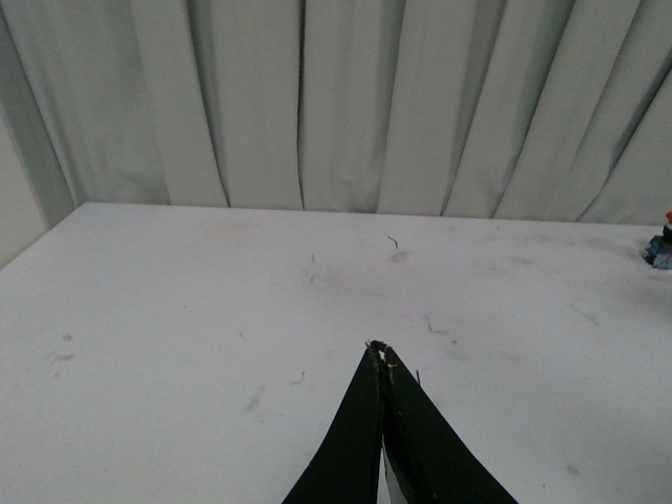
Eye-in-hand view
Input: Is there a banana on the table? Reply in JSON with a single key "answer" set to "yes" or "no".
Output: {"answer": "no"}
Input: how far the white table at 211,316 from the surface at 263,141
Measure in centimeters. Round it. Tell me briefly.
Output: It's about 27 centimeters.
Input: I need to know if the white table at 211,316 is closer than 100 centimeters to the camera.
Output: yes
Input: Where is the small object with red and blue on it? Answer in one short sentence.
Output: It is on the white table, at the right edge of the view.
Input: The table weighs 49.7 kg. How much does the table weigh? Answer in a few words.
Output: 49.7 kg
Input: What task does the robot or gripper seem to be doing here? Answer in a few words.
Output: Moving over a mostly empty table
